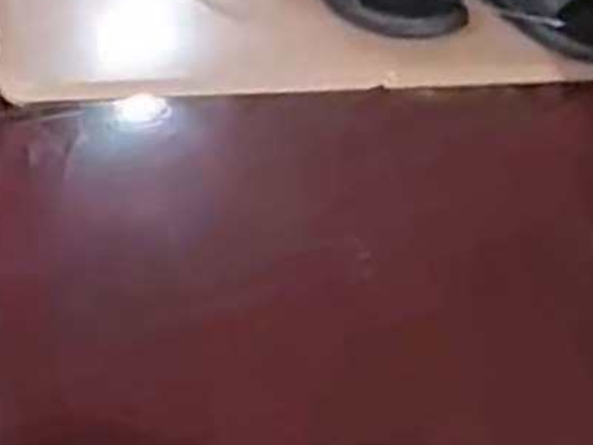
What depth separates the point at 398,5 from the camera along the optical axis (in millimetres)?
779

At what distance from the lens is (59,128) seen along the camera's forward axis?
0.613m

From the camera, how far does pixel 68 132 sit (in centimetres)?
61.5

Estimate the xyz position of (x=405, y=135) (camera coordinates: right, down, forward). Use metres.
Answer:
(0.085, -0.074, 0.768)

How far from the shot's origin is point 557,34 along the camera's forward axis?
75.7 cm

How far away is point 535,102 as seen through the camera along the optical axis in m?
0.766

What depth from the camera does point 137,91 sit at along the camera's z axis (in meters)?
0.645

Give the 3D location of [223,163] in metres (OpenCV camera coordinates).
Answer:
(-0.064, -0.051, 0.766)

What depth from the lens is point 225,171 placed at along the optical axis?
0.769 meters

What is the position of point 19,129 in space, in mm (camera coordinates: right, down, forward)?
(-191, -64, 589)

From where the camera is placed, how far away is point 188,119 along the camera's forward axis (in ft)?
2.415

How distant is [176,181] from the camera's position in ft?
2.507
